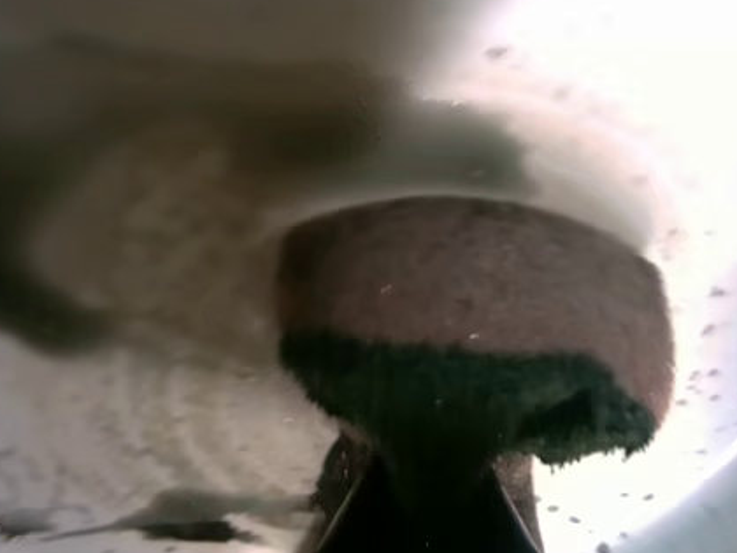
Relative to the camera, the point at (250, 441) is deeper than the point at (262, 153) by 0.036 m.
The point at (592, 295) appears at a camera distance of 0.081 m.
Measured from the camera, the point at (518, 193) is 0.075 m away.
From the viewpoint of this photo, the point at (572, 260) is 0.079 m away.
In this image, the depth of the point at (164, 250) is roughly 0.075 m.
